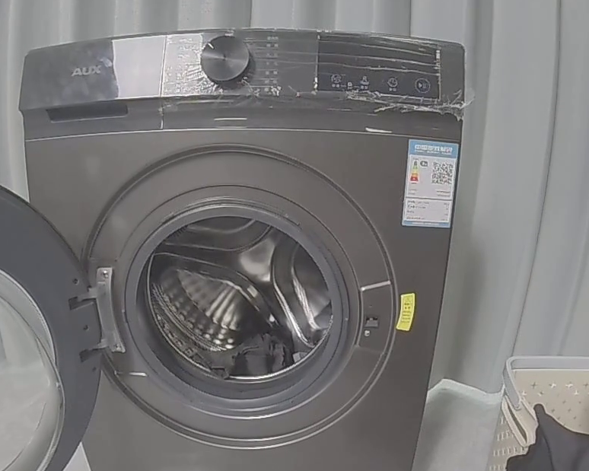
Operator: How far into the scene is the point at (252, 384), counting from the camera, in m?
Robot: It's roughly 0.630m from the lens.
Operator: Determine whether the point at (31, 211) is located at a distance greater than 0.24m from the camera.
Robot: yep
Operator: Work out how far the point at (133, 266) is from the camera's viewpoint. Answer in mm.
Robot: 537mm, roughly.
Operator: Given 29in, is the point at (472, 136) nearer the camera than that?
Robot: nope
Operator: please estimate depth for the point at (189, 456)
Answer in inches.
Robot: 23.6in, roughly.
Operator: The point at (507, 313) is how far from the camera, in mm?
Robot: It's 1029mm away.
